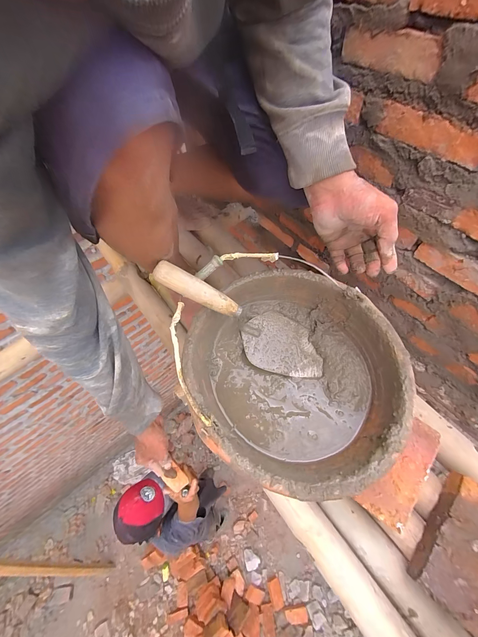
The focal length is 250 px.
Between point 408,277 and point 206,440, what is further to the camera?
point 408,277

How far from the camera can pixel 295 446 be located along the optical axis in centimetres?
31.9

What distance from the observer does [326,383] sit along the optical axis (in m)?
0.359

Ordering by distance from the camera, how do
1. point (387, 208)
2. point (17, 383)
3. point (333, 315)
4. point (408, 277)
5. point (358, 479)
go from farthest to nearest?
1. point (17, 383)
2. point (408, 277)
3. point (333, 315)
4. point (387, 208)
5. point (358, 479)

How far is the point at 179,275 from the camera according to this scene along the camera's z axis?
0.323 meters

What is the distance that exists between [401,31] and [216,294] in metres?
0.397

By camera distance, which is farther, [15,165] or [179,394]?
[179,394]

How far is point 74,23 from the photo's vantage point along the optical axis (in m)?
0.124

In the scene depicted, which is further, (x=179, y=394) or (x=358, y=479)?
(x=179, y=394)

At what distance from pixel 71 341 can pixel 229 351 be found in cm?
20.7

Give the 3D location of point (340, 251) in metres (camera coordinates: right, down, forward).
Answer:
(0.157, -0.104, 0.395)

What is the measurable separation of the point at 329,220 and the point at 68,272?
30.9cm

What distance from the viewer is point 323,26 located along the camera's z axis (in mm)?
284

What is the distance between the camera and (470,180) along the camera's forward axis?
34.3cm

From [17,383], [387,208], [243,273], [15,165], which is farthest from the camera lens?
[17,383]

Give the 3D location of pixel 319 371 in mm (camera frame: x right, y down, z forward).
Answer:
(120, 79, 377)

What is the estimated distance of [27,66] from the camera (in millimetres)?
120

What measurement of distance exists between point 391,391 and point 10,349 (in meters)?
0.837

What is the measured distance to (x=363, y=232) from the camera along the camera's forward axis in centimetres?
37.7

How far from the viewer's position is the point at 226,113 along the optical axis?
1.109 feet

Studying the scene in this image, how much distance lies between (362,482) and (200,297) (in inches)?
10.42

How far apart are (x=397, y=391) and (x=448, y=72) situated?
14.93 inches

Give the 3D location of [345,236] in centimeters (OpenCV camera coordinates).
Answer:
(16.0, -12.3, 38.1)
